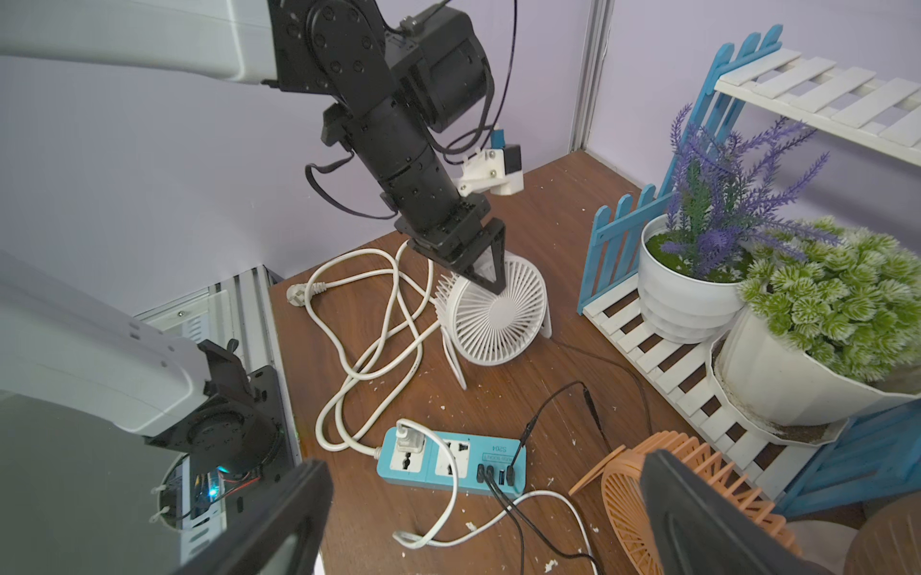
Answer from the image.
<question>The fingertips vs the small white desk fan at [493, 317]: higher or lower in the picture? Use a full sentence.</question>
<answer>In the picture, the fingertips appear lower than the small white desk fan at [493, 317].</answer>
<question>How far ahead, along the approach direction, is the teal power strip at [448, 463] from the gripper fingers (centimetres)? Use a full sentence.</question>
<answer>The fingertips would draw level with the teal power strip at [448, 463] after a forward move of 16.8 cm.</answer>
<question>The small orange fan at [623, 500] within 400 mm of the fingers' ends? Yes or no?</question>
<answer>Yes.</answer>
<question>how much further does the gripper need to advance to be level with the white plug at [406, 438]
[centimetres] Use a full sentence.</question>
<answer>The forward distance from the fingertips along the gripper's axis to the white plug at [406, 438] is 18.2 cm.</answer>
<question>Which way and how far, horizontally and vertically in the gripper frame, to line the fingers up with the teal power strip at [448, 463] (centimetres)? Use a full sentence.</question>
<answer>The alignment correction needed for the teal power strip at [448, 463] in gripper coordinates is 2.3 cm left and 22.1 cm down.</answer>
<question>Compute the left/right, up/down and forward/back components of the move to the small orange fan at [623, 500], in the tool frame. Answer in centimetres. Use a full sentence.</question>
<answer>In the end effector's frame, the offset from the fingertips to the small orange fan at [623, 500] is 13.2 cm right, 18.7 cm down and 11.1 cm forward.</answer>
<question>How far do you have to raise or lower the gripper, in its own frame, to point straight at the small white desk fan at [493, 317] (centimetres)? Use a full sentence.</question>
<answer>The TCP, moving up or down in gripper coordinates to center on the small white desk fan at [493, 317], needs to go 10.7 cm down.</answer>
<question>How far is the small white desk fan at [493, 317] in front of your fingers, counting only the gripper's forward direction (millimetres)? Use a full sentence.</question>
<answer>For the fingertips to be even with the small white desk fan at [493, 317], the arm must advance 259 mm.</answer>
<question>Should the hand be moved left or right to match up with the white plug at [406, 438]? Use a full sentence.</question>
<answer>From the hand's current position, the white plug at [406, 438] is to the left.</answer>
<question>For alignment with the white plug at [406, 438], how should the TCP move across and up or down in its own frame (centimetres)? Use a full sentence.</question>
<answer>In the gripper's frame, pointing the fingers straight at the white plug at [406, 438] calls for a shift of 6.9 cm left and 20.2 cm down.</answer>
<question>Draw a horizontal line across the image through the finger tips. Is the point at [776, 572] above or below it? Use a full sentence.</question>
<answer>In the image, the point at [776, 572] is below the finger tips.</answer>
